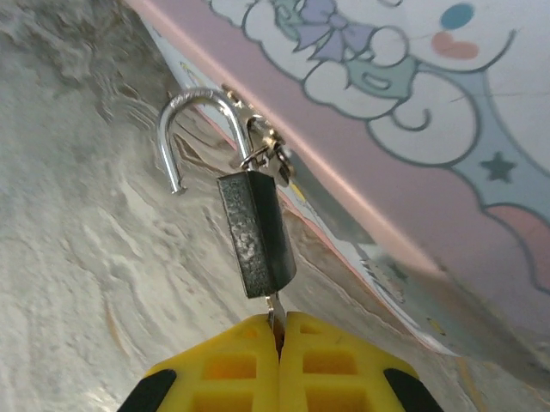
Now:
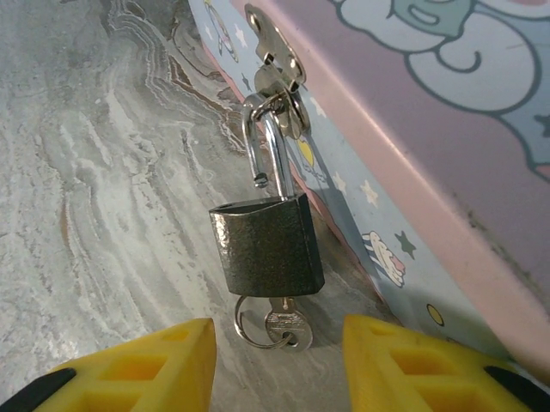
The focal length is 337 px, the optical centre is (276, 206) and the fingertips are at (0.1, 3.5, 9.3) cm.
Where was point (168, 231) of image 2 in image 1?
[214, 313]
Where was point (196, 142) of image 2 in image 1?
[220, 217]
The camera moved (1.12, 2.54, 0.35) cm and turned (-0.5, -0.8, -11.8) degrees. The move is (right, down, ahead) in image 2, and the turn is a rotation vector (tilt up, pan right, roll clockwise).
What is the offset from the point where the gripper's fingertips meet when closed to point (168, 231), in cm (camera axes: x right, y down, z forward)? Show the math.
Same point in image 1: (214, 313)
Lens distortion: small
Corrected for the turn = (214, 313) rotated by (0.5, 0.8, 11.8) degrees = (199, 295)
Disparity in y = 295 − 231 = 64 px
Pixels from centre = 295 − 206 = 89 px
Depth = (focal length × move down − pixels from centre × move ahead) / disparity = (337 × 2.54 − 89 × 0.35) / 64 = (855.98 − 31.15) / 64 = 824.83 / 64 = 12.9 cm
Right of the camera = (x − centre x) × depth / focal length = (168 − 276) × 12.9 / 337 = -4.1 cm
Down from the camera = (y − centre y) × depth / focal length = (231 − 206) × 12.9 / 337 = 1.0 cm
Offset = (right, down, depth) − fingertips = (-4.1, 1.0, 12.9) − (0.1, 3.5, 9.3) = (-4.2, -2.5, 3.6) cm
Would the fingertips close on that exact spot? no
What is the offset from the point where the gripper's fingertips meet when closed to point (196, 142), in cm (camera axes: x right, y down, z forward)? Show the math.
Same point in image 1: (220, 217)
Lens distortion: small
Corrected for the turn = (220, 217) rotated by (0.5, 0.8, 11.8) degrees = (224, 203)
Disparity in y = 203 − 142 = 61 px
Pixels from centre = 203 − 206 = -3 px
Depth = (focal length × move down − pixels from centre × move ahead) / disparity = (337 × 2.54 − (-3) × 0.35) / 61 = (855.98 − (-1.05)) / 61 = 857.03 / 61 = 14.0 cm
Right of the camera = (x − centre x) × depth / focal length = (196 − 276) × 14.0 / 337 = -3.3 cm
Down from the camera = (y − centre y) × depth / focal length = (142 − 206) × 14.0 / 337 = -2.7 cm
Offset = (right, down, depth) − fingertips = (-3.3, -2.7, 14.0) − (0.1, 3.5, 9.3) = (-3.4, -6.2, 4.7) cm
Would the fingertips close on that exact spot? no
